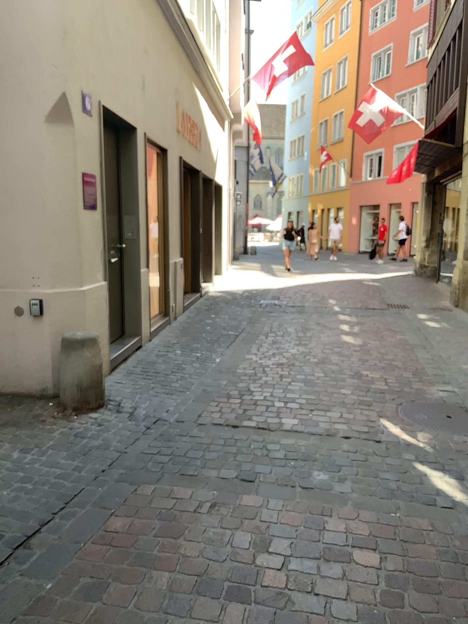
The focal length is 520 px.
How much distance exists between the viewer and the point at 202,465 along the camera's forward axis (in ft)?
9.84

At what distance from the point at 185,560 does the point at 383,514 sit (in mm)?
983

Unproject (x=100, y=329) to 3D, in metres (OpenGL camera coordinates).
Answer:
(-1.15, -0.16, -4.48)

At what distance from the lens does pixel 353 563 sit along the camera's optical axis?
2.12 meters

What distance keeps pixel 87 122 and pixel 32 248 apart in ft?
3.68

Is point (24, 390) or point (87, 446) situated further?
point (24, 390)

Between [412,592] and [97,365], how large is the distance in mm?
2595

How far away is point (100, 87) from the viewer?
4.55 m

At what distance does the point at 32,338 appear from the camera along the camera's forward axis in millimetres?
4004

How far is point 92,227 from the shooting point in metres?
4.42

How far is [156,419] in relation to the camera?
3.70 m

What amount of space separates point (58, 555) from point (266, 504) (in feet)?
3.18

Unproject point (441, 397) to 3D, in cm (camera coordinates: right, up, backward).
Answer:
(169, -71, -430)

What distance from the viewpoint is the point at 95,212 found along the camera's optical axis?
4430mm

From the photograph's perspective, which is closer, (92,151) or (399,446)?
(399,446)

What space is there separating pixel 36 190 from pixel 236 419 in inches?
87.0

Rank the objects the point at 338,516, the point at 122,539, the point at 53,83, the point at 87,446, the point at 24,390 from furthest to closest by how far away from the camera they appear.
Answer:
the point at 24,390
the point at 53,83
the point at 87,446
the point at 338,516
the point at 122,539

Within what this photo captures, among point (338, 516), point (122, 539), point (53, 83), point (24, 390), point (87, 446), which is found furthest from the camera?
point (24, 390)

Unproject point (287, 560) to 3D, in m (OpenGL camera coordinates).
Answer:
(0.21, -1.02, -2.13)

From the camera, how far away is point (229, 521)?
2.41 metres

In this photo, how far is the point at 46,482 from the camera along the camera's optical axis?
9.07 feet

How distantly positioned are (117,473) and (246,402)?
1.42m

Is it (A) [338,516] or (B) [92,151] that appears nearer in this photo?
(A) [338,516]
